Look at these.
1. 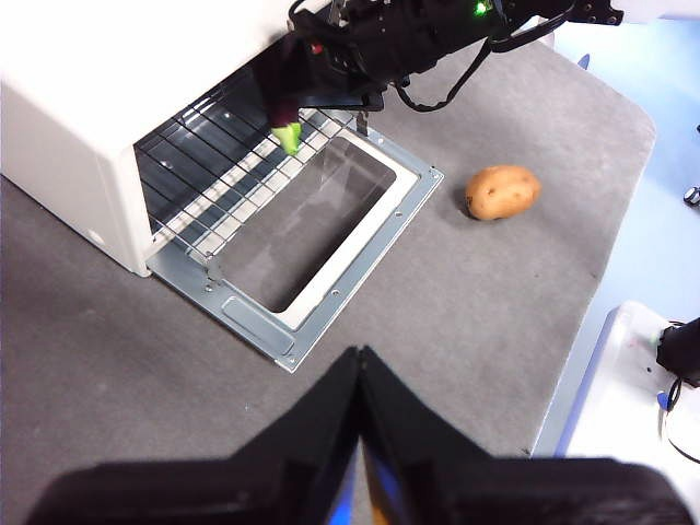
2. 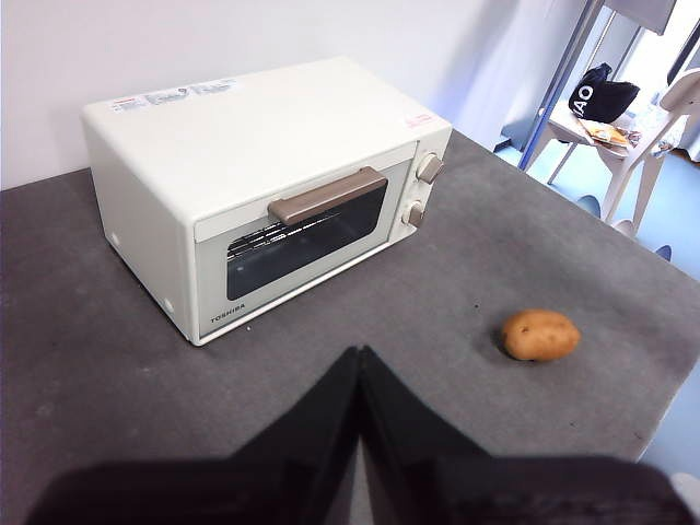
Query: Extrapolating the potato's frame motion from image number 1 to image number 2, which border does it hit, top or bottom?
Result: bottom
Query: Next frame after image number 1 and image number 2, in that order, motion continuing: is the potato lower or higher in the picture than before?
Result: lower
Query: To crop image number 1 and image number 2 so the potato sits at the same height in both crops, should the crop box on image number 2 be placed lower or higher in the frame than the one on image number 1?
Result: lower
